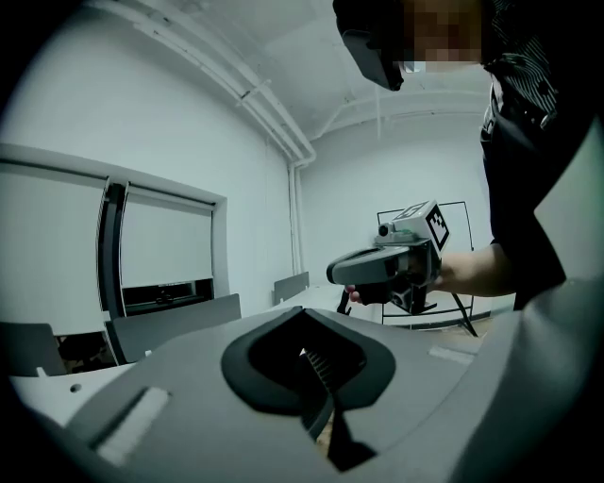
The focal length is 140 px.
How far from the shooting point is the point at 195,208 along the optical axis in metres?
0.98

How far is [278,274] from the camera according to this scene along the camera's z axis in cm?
166.3

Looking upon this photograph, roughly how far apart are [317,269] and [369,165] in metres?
1.68

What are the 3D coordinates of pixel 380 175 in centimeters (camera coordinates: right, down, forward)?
(105.1, -86.8, 167.8)

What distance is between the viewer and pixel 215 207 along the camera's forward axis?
1152mm

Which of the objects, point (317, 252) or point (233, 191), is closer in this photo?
point (233, 191)

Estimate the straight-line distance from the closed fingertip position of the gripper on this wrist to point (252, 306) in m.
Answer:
1.35

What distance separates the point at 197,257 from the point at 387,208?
2.12 meters

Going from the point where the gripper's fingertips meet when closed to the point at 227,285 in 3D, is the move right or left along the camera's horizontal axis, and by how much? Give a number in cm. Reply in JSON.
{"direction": "left", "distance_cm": 62.1}

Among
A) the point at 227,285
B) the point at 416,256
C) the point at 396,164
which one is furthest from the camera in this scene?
the point at 396,164

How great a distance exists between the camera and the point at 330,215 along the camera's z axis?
2.02 m

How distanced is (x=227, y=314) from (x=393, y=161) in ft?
8.15

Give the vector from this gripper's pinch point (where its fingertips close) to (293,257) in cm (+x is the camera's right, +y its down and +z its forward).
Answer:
(-14.3, 18.4, 187.7)

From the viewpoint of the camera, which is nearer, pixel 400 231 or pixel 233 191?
pixel 400 231

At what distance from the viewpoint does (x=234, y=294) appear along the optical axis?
0.99 metres

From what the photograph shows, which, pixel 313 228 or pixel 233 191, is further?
pixel 313 228

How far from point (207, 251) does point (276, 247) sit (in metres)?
0.78

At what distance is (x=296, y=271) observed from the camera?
200.5 centimetres

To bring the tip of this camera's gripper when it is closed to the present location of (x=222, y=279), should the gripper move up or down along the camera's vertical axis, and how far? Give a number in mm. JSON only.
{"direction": "down", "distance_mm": 282}

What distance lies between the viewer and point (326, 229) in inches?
80.79

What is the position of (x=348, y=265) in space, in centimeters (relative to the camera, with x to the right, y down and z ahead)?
(5.0, 2.7, 14.7)

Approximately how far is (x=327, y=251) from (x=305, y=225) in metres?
0.52

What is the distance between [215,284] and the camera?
44.42 inches

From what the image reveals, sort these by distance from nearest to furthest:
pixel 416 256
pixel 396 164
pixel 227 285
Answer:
pixel 416 256 < pixel 227 285 < pixel 396 164

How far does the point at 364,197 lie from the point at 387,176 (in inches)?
16.64

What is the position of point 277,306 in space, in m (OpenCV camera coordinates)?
(-0.261, 0.698, 1.413)

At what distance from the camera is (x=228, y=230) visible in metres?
1.10
